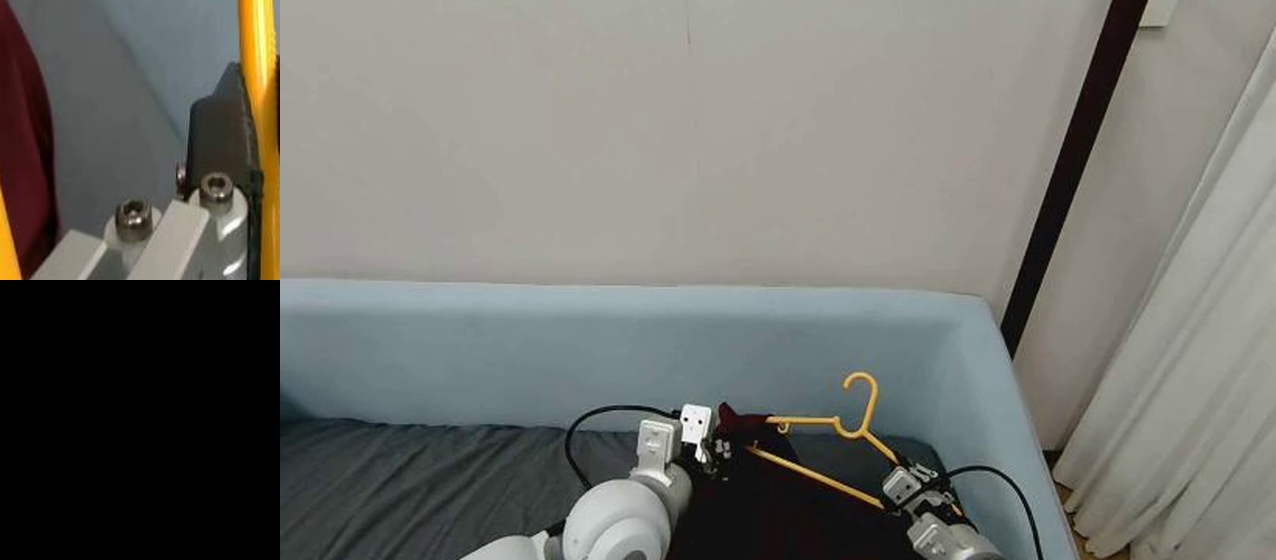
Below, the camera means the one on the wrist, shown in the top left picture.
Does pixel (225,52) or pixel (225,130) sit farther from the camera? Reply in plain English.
My answer is pixel (225,52).
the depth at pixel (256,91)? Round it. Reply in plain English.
12 cm or so.
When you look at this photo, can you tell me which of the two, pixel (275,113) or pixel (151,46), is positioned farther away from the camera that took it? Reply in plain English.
It's pixel (151,46).
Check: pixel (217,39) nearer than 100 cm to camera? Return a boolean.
True
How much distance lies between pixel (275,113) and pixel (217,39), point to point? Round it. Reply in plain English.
38 cm
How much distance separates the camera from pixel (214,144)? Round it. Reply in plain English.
I'd estimate 10 cm.
